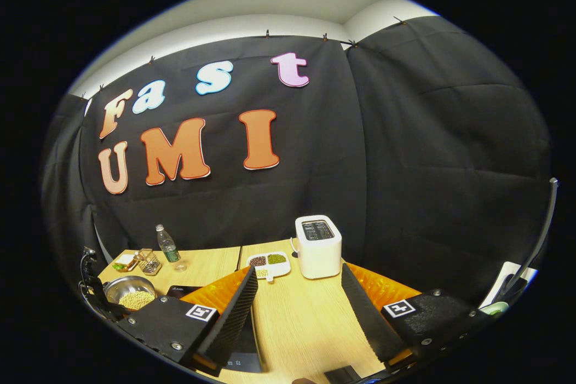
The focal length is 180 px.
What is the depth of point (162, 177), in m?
0.698
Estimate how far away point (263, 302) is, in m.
0.401
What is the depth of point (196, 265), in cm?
60.1
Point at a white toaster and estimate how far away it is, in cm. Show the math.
Pixel: (320, 238)
Edge pixels: (299, 248), (341, 244)
Span in pixels = sqrt((341 - 299)^2 + (248 - 244)^2) = 42 px
Real span ≈ 11.3 cm
Distance = focal length * real span / span in pixels = 180 * 11.3 / 42 = 48.4 cm
